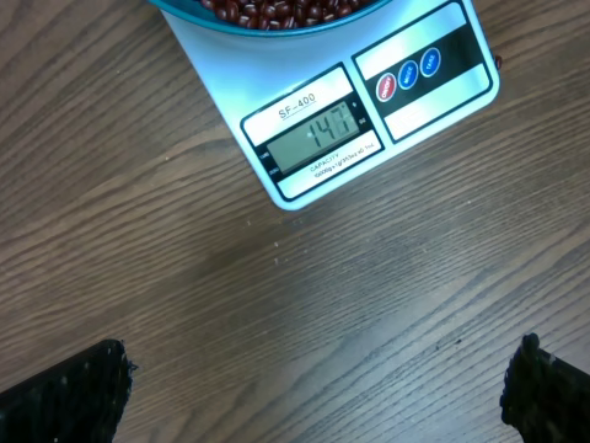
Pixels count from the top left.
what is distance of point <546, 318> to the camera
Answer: That's 26.4 cm.
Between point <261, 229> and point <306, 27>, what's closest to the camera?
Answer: Point <306, 27>, I think.
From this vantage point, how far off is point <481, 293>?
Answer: Roughly 26.4 cm.
